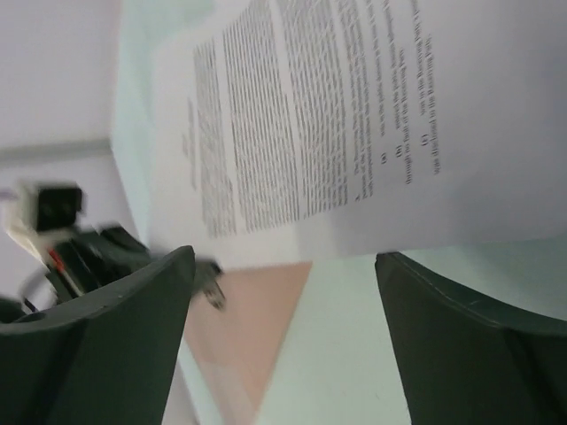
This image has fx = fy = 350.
The image puts point (37,120) at a depth of 71 cm.
In this image, the depth of point (480,279) is roughly 17 cm.
The distance of point (37,120) from point (480,279) is about 84 cm.
In camera coordinates, point (335,261) has a depth of 25 cm.
Between point (520,95) and point (415,300), the more distant from the lens is point (520,95).
